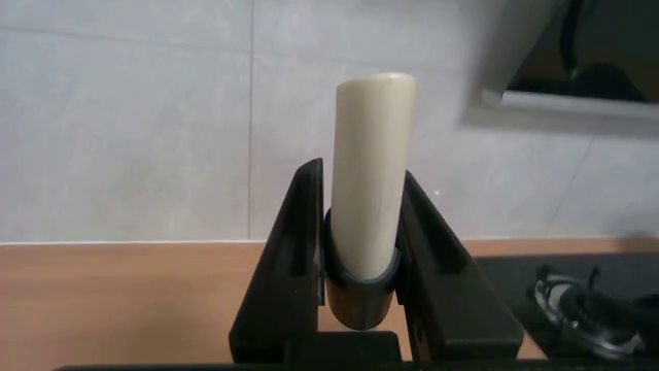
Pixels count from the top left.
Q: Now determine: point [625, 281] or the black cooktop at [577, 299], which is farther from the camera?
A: point [625, 281]
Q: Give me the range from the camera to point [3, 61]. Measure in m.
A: 0.526
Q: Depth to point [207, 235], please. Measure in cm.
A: 76.4
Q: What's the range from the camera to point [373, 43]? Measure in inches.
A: 24.9
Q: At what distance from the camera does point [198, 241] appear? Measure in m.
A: 0.761
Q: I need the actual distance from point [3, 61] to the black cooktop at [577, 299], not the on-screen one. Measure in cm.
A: 118.9
